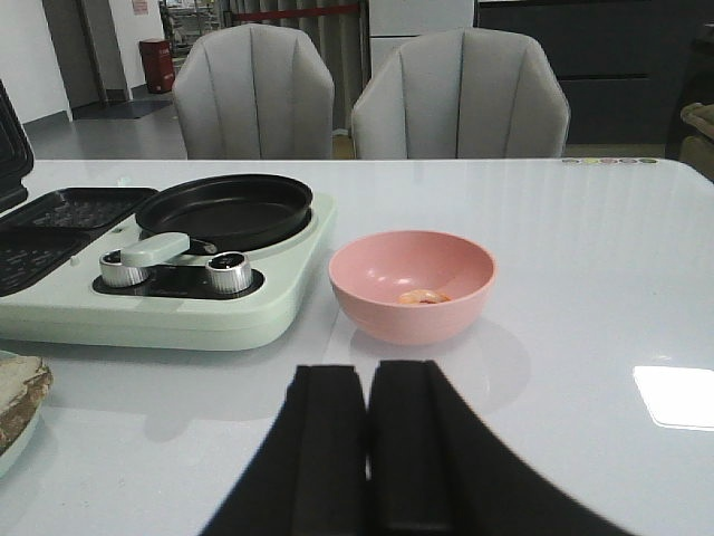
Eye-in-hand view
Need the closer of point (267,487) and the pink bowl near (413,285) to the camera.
Point (267,487)

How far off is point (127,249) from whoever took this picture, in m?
Around 0.385 metres

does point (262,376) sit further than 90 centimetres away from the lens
No

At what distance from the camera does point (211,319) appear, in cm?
Around 38.4 centimetres

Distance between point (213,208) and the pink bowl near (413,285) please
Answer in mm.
Around 230 millimetres

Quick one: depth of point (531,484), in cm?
Around 7.3 centimetres

